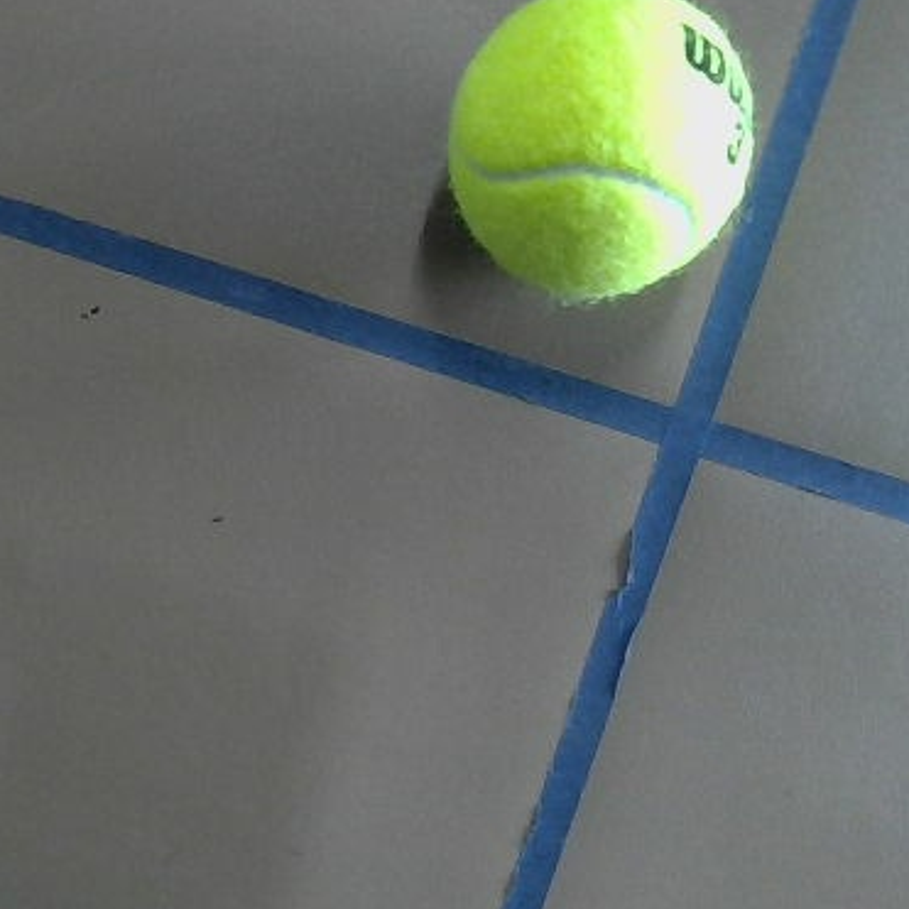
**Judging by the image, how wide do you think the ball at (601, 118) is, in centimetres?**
6.6 centimetres

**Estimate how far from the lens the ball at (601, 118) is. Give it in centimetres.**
23.2 centimetres

